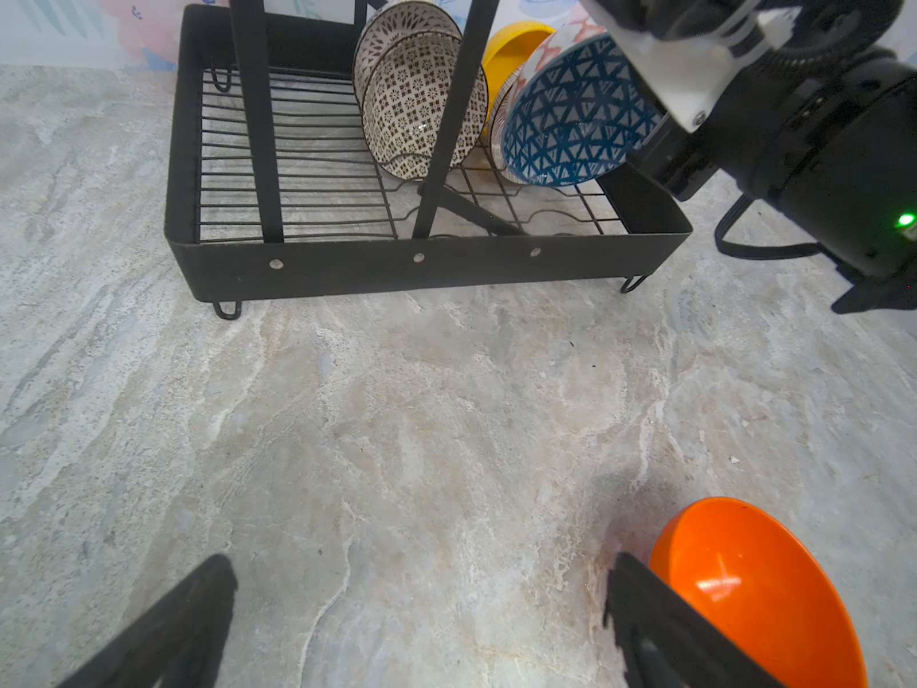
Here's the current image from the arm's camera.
Question: Which way should the dish rack at pixel (260, 106) slide to get farther from the centre of the photo, right or left?
A: right
B: left
Answer: B

Question: Suppose the right side of the image were blacked out. Would the part of the dish rack at pixel (260, 106) be hidden?
A: no
B: yes
Answer: A

